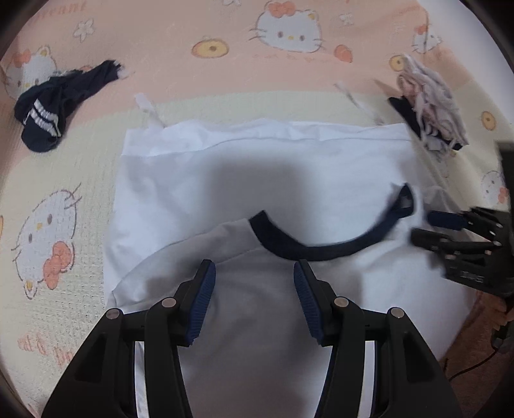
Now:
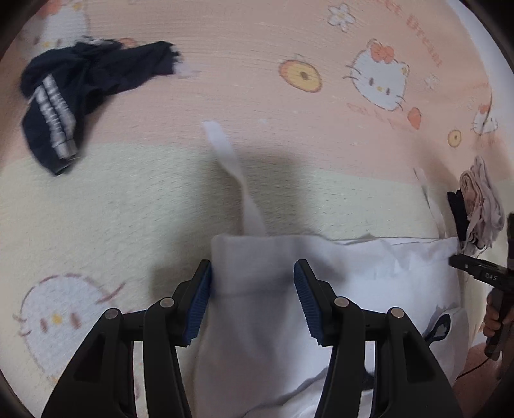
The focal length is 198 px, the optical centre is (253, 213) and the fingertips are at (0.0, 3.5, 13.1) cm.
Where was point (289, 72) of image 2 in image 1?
[200, 50]
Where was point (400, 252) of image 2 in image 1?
[326, 134]
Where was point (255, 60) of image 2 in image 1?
[173, 51]
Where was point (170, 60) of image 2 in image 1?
[114, 71]
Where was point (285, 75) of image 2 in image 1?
[196, 53]
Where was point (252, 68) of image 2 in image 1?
[171, 57]
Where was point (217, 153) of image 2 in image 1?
[142, 107]
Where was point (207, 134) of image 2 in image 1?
[136, 100]
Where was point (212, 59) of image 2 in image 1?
[143, 61]
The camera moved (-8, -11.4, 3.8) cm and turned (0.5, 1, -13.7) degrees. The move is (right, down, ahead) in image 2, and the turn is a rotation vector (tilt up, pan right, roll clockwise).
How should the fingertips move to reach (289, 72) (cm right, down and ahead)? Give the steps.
In image 1: (200, 50)
Lens distortion: too large to triangulate
Estimated depth ≈ 22.8 cm
Right of the camera ≈ 5.3 cm
Down from the camera ≈ -20.4 cm
From the fingertips = (right, down, depth) − fingertips = (5.3, -20.4, 22.8) − (0.0, 3.5, 13.1) = (5.3, -23.9, 9.7) cm
Would closing now pinch that exact spot? no
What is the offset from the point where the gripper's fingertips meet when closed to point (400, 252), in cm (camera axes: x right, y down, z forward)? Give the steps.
In image 1: (326, 134)
Lens distortion: too large to triangulate
Estimated depth ≈ 16.6 cm
Right of the camera ≈ 15.9 cm
Down from the camera ≈ 4.2 cm
From the fingertips = (right, down, depth) − fingertips = (15.9, 4.2, 16.6) − (0.0, 3.5, 13.1) = (15.9, 0.7, 3.5) cm
Would closing now pinch that exact spot? no
